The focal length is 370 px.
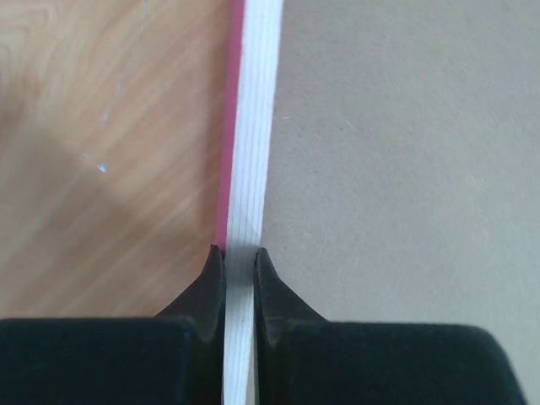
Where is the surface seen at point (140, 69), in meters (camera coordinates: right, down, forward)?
(-0.048, -0.049, 0.130)

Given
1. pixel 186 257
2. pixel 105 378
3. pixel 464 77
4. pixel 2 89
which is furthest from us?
pixel 464 77

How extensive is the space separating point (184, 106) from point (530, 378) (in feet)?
0.89

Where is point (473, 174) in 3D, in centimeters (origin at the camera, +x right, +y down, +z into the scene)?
(10.1, -1.4, 18.8)

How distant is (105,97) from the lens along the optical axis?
0.13m

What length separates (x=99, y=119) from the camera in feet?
0.42

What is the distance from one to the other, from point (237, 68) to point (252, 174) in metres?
0.04

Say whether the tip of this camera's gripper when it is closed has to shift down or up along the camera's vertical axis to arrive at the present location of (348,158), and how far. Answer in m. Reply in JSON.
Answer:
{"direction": "up", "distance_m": 0.039}

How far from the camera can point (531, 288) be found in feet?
0.73

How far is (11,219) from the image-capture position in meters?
0.12

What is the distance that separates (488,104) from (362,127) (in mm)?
70

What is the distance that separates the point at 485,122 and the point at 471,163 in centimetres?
2.0

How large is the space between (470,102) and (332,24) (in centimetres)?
7.9

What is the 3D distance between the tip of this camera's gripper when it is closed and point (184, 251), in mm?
25

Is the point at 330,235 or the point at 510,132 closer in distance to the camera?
the point at 330,235

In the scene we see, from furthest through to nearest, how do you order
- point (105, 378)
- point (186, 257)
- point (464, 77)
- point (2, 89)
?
point (464, 77)
point (186, 257)
point (2, 89)
point (105, 378)

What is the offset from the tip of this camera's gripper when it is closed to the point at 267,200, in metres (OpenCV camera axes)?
(0.010, -0.021, 0.003)

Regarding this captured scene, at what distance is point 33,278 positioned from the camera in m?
0.13

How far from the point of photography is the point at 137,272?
14.5 cm

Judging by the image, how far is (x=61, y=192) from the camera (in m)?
0.13

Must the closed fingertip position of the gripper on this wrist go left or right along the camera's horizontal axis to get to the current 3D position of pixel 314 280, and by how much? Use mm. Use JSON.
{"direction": "right", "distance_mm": 31}

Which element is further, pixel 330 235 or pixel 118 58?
pixel 330 235

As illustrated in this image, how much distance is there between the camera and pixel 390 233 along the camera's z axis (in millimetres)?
178

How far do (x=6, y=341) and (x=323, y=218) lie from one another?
0.459 ft

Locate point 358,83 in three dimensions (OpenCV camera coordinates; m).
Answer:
(0.036, -0.049, 0.155)

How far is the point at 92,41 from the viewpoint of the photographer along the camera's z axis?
12.3 centimetres
